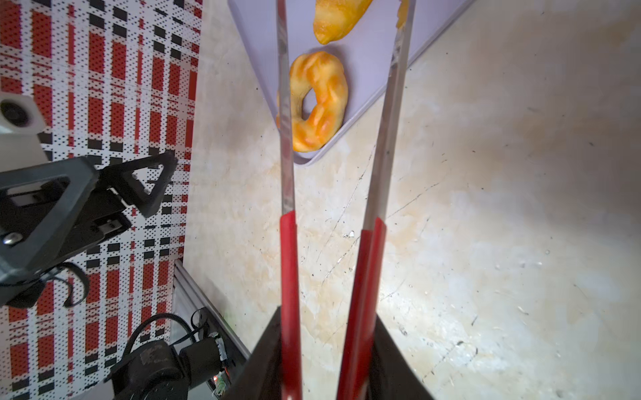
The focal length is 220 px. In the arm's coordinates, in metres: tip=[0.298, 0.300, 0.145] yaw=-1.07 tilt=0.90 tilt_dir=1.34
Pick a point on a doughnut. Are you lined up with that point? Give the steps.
Doughnut: at (317, 72)
Spot straight below the gripper: (427, 269)
Offset right in the picture: about -0.087 m
Offset up in the picture: about 0.180 m
Picture right, in the arm's axes = (cos(yaw), sin(yaw)) = (cos(-1.07), sin(-1.07)) = (0.480, -0.877)
Picture up, in the arm's axes = (-sin(yaw), cos(yaw)) = (0.877, 0.480)
Move = offset right * picture right + offset up * picture up = -0.087 * (0.480, -0.877) + 0.180 * (0.877, 0.480) = (0.116, 0.163) m
Goal = tip + move = (0.298, 0.300) + (0.116, 0.163) = (0.414, 0.463) m
Length of the move = sqrt(0.116^2 + 0.163^2) = 0.200 m
Lined up (within 0.02 m)? 0.200 >= 0.02, so no
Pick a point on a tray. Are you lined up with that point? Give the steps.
Tray: at (364, 50)
Spot straight below the gripper: (427, 269)
Offset right in the picture: about -0.049 m
Offset up in the picture: about 0.200 m
Picture right, in the arm's axes = (cos(yaw), sin(yaw)) = (cos(-1.07), sin(-1.07)) = (0.480, -0.877)
Picture up, in the arm's axes = (-sin(yaw), cos(yaw)) = (0.877, 0.480)
Move = offset right * picture right + offset up * picture up = -0.049 * (0.480, -0.877) + 0.200 * (0.877, 0.480) = (0.152, 0.139) m
Goal = tip + move = (0.298, 0.300) + (0.152, 0.139) = (0.450, 0.439) m
Length of the move = sqrt(0.152^2 + 0.139^2) = 0.206 m
Lined up (within 0.02 m)? 0.206 >= 0.02, so no
